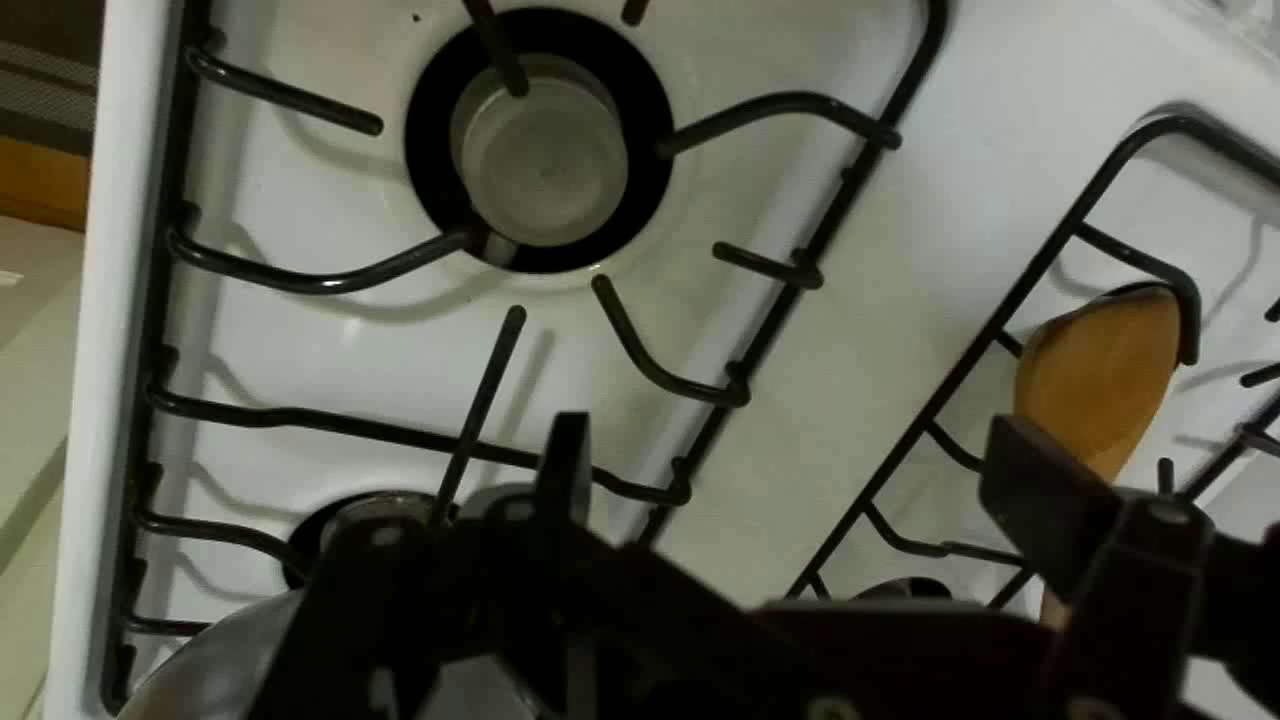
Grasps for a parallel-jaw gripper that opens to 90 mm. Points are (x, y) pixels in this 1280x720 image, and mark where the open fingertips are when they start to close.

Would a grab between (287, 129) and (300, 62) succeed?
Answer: Yes

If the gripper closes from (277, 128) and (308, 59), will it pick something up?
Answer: Yes

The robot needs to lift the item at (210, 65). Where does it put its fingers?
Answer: [[281, 138], [299, 49]]

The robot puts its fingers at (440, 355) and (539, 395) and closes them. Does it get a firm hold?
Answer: Yes

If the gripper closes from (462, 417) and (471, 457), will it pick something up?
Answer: No

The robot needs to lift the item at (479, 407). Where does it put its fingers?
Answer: [[435, 431], [497, 440]]

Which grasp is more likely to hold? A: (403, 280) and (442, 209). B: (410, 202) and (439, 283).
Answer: B

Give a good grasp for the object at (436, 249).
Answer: [[417, 202], [447, 279]]

